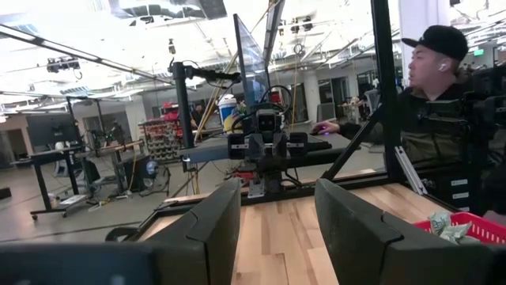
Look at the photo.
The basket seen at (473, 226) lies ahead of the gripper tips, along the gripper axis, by 199 mm.
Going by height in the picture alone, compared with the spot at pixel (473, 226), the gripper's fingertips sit higher.
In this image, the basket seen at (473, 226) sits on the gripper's right.
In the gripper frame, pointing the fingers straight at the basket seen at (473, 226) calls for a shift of 294 mm right and 174 mm down.
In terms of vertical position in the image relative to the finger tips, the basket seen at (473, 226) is further down.
